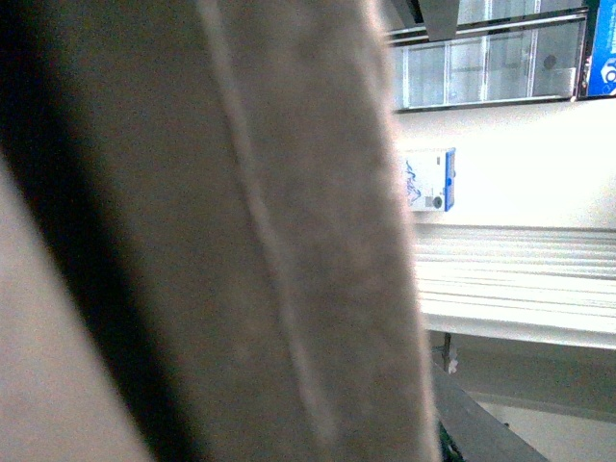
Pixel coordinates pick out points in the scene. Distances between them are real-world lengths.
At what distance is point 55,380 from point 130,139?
3.3 centimetres

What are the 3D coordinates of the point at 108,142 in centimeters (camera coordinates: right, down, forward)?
(-2.7, -1.2, 5.1)

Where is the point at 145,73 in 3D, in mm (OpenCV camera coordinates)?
(-21, -21, 49)

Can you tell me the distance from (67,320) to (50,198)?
0.057 ft

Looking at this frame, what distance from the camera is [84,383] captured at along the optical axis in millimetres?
54

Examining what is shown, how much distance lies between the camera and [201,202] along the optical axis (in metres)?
0.053

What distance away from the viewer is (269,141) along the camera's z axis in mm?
51

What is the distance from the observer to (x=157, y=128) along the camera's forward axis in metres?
0.050

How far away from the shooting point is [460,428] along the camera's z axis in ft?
0.223

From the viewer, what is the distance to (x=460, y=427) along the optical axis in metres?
0.068

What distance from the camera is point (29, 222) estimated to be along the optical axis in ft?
0.164

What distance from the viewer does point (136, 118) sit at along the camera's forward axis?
1.97 inches

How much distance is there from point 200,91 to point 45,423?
0.153ft

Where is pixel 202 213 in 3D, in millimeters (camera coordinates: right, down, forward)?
(-14, -3, 53)

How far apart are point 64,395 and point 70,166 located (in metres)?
0.031

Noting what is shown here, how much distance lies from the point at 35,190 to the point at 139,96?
0.066 ft

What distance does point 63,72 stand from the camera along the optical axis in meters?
0.049
